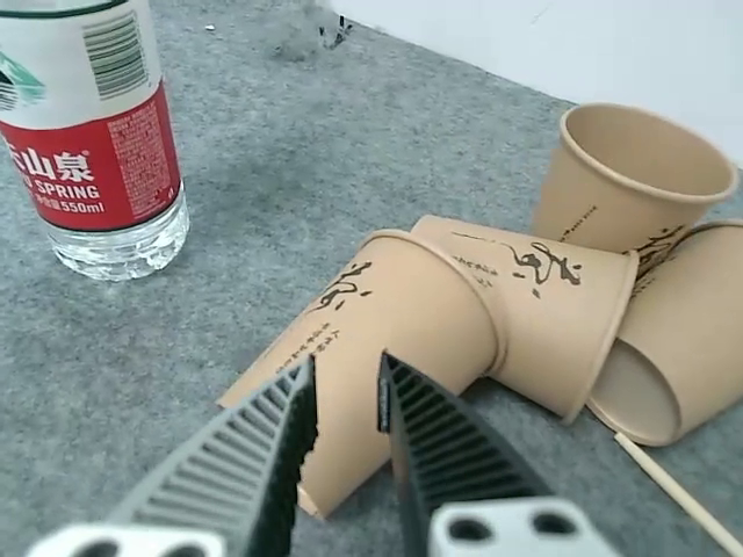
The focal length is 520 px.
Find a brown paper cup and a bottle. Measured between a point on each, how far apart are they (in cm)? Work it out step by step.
Brown paper cup: pixel (553, 353), depth ≈ 18.4 cm
Bottle: pixel (86, 132), depth ≈ 17.8 cm
Offset in the image plane ≈ 17.7 cm
Depth offset = 18.4 - 17.8 = 0.6 cm
Straight-line distance = √(offset in the image plane² + depth offset²) = √(17.7² + 0.6²) = 17.7 cm
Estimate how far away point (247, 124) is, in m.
0.313
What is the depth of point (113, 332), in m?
0.212
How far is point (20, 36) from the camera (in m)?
0.152
